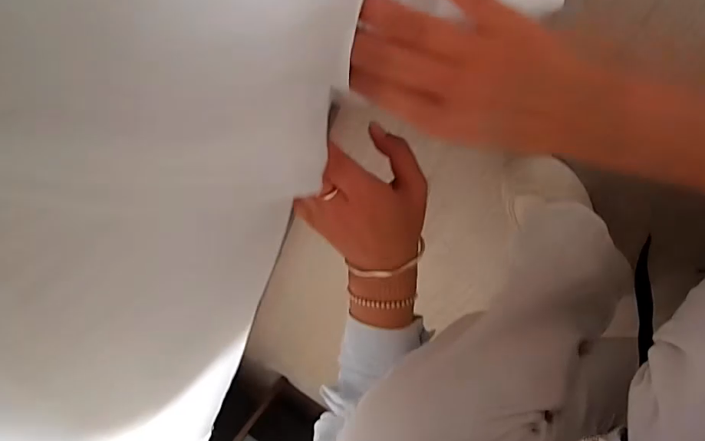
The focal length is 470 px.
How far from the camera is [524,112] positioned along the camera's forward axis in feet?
0.673

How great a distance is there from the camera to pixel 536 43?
0.194 meters

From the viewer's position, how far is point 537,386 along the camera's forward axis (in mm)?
326

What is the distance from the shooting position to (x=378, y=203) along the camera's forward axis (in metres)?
0.311

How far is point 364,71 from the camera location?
211 millimetres

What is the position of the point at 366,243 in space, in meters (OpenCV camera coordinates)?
(0.010, 0.016, 0.329)

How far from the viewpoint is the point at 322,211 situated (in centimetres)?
31.6

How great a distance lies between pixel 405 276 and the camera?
376 mm

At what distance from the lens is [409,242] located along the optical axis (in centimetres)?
35.1

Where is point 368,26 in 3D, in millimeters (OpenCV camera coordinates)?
(6, -87, 200)

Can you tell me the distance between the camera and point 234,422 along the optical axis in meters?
1.396
